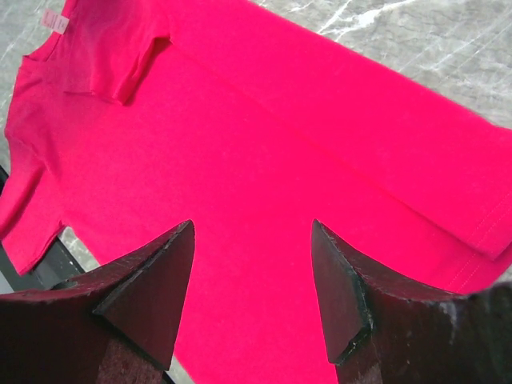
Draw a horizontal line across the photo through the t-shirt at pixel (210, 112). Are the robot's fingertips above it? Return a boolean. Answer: False
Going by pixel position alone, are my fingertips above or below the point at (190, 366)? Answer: Above
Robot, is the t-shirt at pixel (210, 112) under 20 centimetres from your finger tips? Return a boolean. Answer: False
